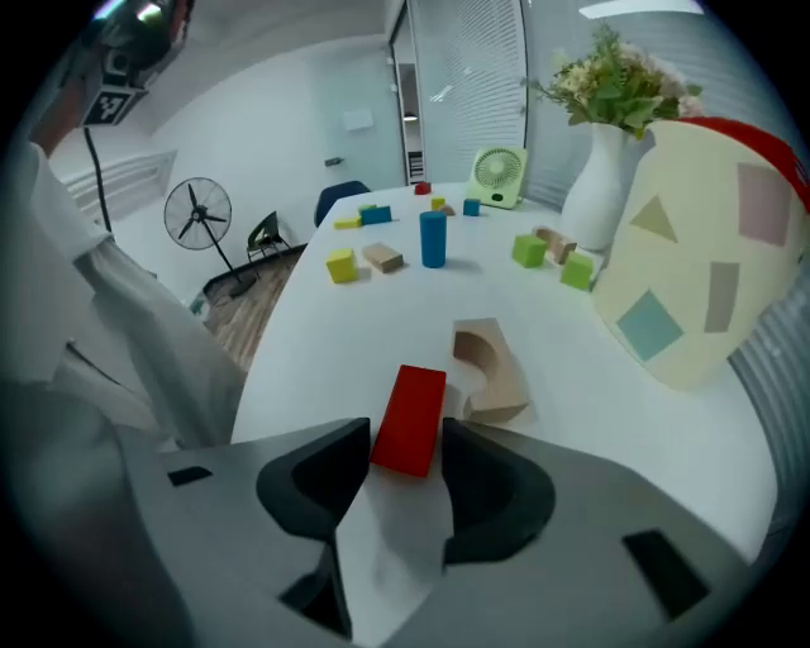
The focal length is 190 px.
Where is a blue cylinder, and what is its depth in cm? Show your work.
Position in the image: (433, 238)
Edges: (432, 211), (432, 267)
Span in pixels = 267 - 211 = 56 px
Real span ≈ 6.3 cm
Depth = focal length · real span / span in pixels = 190 · 6.3 / 56 = 21.4 cm
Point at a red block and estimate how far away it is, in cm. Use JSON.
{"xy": [410, 418], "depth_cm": 9.8}
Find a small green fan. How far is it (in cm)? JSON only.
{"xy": [494, 177], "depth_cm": 37.4}
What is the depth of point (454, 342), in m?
0.127
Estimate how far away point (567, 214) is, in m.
0.244
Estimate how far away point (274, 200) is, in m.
1.818
